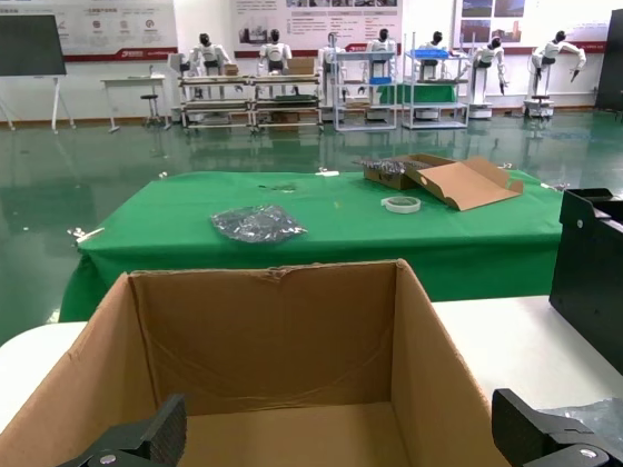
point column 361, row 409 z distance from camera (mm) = 426
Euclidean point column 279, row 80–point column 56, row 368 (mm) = 6482
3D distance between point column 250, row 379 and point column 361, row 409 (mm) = 111
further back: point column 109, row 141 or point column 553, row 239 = point column 109, row 141
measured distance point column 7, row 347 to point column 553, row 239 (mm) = 954
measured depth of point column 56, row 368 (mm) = 265
